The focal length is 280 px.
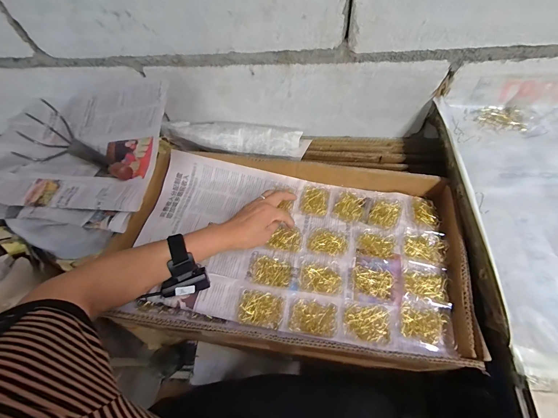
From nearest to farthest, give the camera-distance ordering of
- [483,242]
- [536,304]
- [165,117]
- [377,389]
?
[536,304], [483,242], [377,389], [165,117]

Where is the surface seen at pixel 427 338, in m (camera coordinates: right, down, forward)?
(0.216, 0.189, 0.406)

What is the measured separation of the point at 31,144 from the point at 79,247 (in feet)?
0.888

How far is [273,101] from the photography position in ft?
2.008

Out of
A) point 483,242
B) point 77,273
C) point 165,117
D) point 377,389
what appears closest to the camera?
point 77,273

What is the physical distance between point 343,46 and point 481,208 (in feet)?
1.199

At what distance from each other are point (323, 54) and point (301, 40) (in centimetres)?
4.9

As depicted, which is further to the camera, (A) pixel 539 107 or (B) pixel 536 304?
(A) pixel 539 107

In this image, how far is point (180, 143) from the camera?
0.685 m

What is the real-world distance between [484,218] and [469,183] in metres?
0.065

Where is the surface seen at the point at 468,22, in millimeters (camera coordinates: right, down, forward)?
(307, -303, 453)

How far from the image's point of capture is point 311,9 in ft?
1.480

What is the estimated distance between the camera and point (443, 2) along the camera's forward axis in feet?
1.410

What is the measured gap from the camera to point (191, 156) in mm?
572

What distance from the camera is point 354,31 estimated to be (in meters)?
0.478

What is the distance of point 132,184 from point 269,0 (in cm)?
38.3

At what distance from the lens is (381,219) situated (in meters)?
0.528

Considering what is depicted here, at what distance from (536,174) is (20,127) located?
1071 mm

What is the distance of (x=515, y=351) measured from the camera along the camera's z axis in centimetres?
35.9

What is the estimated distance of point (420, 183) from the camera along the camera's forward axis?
54.3 cm

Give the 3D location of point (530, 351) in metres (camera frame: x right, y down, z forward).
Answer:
(0.322, 0.183, 0.358)

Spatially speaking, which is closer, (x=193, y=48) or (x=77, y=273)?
(x=77, y=273)

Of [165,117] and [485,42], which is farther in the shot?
[165,117]
